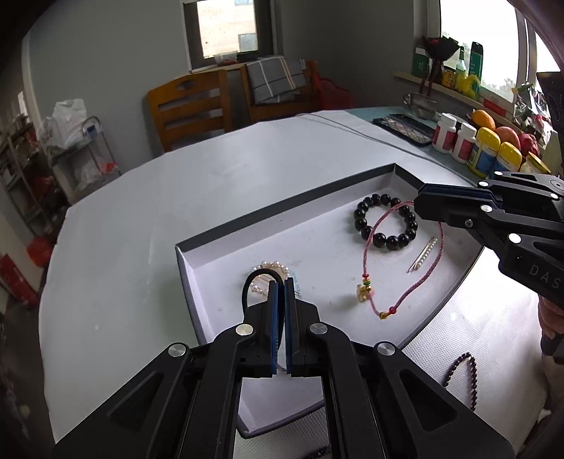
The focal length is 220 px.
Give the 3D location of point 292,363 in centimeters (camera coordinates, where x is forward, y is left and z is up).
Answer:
(6.5, -0.4, -4.4)

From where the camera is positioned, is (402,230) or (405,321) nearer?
(405,321)

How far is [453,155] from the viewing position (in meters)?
0.37

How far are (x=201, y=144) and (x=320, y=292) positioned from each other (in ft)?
1.37

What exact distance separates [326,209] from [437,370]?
214 mm

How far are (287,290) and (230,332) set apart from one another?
4.0 centimetres

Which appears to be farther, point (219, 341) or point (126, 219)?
point (126, 219)

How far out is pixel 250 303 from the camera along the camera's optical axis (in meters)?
0.18

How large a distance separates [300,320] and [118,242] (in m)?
0.30

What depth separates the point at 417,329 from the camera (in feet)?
0.50

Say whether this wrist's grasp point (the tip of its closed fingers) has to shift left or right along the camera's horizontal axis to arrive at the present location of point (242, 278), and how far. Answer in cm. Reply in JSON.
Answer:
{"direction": "left", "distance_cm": 3.8}

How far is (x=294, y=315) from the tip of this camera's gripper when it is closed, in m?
0.04

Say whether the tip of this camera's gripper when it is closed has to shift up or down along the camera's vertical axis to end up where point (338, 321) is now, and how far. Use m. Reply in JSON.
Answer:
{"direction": "down", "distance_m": 0.039}

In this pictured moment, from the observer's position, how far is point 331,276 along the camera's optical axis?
0.20 metres

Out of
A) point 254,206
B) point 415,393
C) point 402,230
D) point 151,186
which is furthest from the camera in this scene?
point 151,186

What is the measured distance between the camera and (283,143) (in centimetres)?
40.6

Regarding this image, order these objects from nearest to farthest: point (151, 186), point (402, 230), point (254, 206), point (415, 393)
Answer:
point (415, 393)
point (402, 230)
point (254, 206)
point (151, 186)

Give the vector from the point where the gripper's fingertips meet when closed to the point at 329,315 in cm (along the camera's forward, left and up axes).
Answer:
(4.2, -4.1, -3.5)

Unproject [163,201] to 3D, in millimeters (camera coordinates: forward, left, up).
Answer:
(305, 188, 51)

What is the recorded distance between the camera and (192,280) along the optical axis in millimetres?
195

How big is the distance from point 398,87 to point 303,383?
1183 mm

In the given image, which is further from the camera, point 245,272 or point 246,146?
point 246,146

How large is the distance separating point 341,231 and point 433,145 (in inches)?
15.75

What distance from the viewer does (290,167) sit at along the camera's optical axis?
0.34m

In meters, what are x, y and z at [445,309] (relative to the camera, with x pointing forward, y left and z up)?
(0.162, -0.164, -0.076)

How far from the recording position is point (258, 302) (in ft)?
0.61

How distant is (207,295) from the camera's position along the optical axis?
19.3 cm
